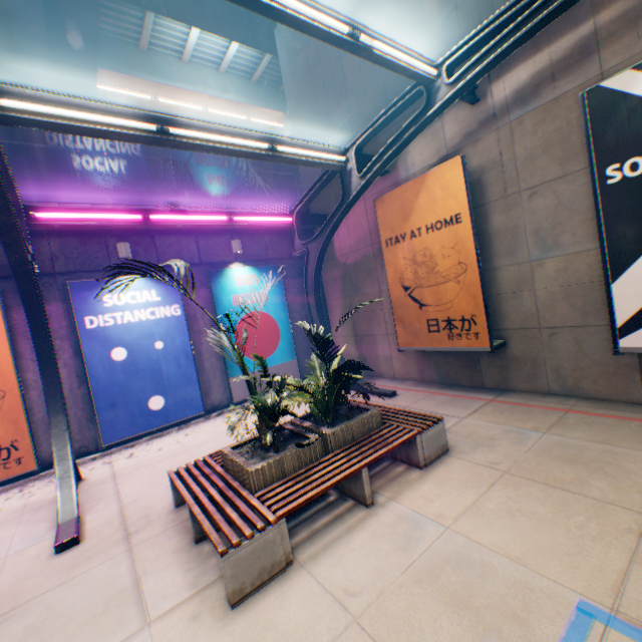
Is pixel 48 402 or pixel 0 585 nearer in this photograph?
pixel 0 585

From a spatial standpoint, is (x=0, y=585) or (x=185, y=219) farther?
(x=185, y=219)

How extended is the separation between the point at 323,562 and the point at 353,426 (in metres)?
1.96

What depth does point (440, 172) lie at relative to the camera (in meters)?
7.39

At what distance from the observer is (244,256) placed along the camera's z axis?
11062mm

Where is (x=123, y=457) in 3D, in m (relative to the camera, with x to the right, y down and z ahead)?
(-4.90, 3.40, 7.98)

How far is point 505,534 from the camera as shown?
11.7 feet

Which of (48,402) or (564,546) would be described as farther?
(48,402)

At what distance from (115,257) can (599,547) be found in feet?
35.8

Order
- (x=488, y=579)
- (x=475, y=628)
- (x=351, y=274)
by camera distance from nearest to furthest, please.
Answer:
(x=475, y=628), (x=488, y=579), (x=351, y=274)

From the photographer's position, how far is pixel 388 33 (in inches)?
346

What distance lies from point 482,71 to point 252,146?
4.66 meters

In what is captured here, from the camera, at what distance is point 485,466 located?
16.0ft

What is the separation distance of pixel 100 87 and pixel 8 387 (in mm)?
13465

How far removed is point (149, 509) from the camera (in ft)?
17.7

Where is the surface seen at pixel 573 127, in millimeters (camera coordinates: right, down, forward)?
(4783, -3661, 6086)

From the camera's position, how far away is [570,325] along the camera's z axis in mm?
6656

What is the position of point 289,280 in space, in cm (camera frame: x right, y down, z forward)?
(-119, -153, 1211)

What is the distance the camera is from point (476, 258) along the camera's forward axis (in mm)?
7117

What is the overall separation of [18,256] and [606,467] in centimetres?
1009

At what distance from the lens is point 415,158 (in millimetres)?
8789

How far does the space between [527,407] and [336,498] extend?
458 centimetres

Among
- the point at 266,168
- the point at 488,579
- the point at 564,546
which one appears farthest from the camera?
the point at 266,168
